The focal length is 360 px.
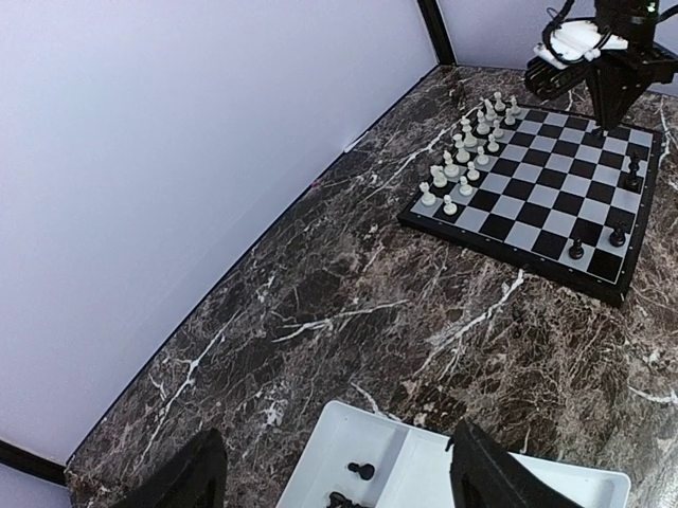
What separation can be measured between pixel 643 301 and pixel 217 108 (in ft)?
1.904

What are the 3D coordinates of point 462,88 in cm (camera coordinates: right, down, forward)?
(24.7, -31.2, 60.1)

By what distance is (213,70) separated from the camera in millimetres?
464

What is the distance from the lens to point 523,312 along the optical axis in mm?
314

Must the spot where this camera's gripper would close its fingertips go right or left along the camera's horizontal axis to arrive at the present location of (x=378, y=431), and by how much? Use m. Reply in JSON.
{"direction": "right", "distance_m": 0.042}

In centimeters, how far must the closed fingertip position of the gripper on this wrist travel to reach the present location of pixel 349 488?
24.3

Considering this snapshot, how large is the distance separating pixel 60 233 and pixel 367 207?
433 millimetres

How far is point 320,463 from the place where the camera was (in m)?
0.303

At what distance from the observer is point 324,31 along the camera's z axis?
548 millimetres

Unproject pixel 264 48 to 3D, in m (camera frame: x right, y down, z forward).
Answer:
(-0.103, -0.322, 0.497)

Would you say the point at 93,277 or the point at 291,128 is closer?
the point at 93,277

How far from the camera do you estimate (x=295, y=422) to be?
350 millimetres

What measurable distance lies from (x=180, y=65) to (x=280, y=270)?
12.89 inches

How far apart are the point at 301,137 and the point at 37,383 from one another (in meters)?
0.605

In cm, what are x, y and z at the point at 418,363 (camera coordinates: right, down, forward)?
(8.5, 10.5, 33.4)

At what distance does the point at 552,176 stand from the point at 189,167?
48.8 centimetres

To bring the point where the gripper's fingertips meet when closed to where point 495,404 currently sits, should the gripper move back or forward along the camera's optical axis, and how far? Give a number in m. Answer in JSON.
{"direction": "forward", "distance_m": 0.183}

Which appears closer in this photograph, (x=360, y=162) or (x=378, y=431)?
(x=378, y=431)

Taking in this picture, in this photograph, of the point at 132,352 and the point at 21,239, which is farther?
the point at 132,352

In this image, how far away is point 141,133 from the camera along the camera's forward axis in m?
0.432

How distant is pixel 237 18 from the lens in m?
0.453

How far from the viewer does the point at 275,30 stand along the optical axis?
497 millimetres

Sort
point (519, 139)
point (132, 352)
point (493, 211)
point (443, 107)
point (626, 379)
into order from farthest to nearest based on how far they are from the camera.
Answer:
1. point (443, 107)
2. point (132, 352)
3. point (519, 139)
4. point (493, 211)
5. point (626, 379)

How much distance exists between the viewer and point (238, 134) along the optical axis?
0.525 m

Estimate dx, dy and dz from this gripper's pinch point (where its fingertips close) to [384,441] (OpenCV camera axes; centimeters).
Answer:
(4.6, 11.4, 20.4)

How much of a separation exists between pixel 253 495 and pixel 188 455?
0.314m

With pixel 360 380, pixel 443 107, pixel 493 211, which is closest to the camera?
pixel 360 380
